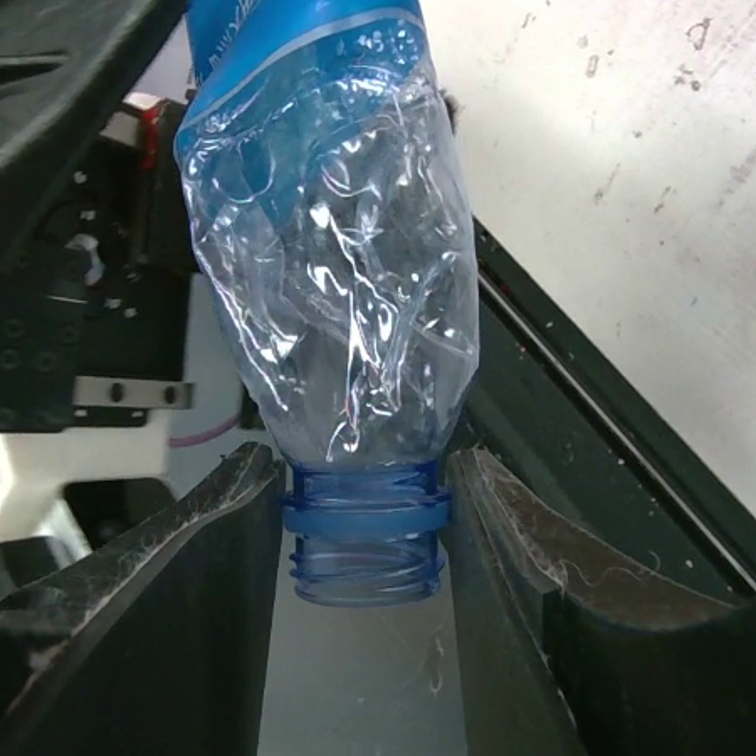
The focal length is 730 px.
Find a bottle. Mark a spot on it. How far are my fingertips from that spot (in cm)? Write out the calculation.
Where the fingertips would meet: at (364, 455), depth ≈ 14.9 cm
Bottle: at (318, 157), depth ≈ 12.5 cm
Forward = object depth - fingertip depth = 12.5 - 14.9 = -2.4 cm
Right of the fingertips ≈ -0.7 cm
Down from the fingertips ≈ -5.4 cm
Straight-line distance = sqrt(forward^2 + right^2 + down^2) = sqrt((-2.4)^2 + (-0.7)^2 + (-5.4)^2) = 6.0 cm
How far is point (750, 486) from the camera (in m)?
0.32
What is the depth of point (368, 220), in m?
0.13
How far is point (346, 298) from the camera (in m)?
0.13
